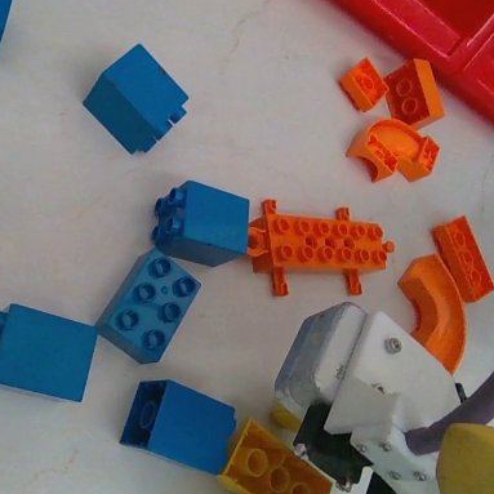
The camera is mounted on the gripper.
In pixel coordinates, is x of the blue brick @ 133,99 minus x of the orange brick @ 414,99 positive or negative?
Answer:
negative
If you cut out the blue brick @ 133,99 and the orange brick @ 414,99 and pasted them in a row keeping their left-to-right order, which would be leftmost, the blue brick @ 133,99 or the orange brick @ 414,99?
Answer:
the blue brick
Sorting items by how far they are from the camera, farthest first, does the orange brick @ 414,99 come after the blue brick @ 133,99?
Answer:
no
